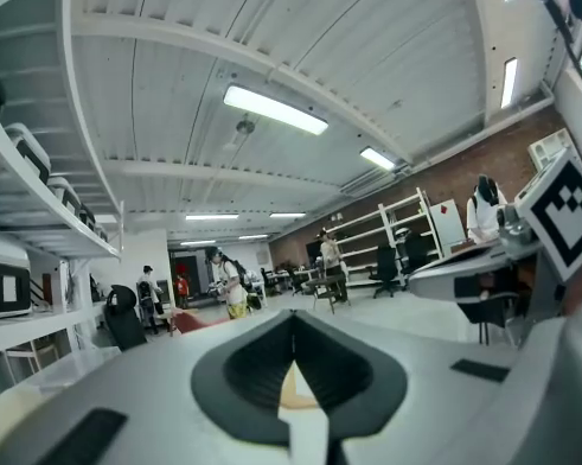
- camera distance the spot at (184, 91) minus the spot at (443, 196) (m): -1.9
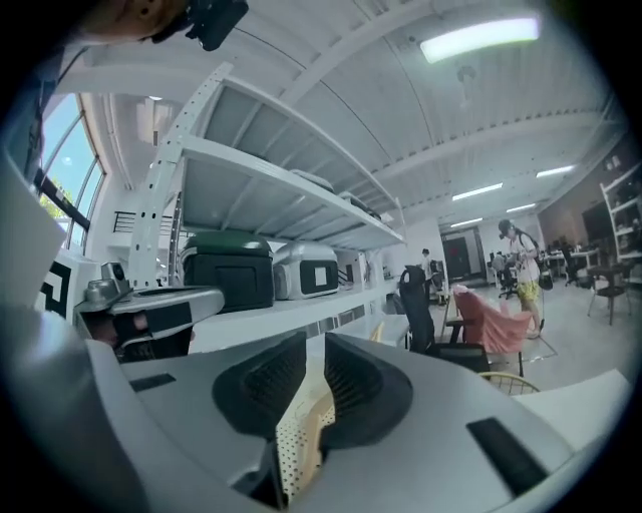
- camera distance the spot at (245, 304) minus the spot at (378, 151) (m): -1.5
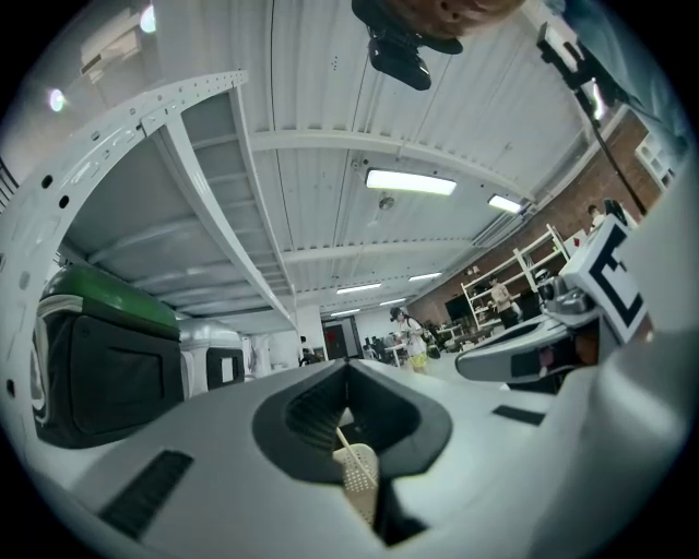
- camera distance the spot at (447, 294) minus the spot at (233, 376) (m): 4.4
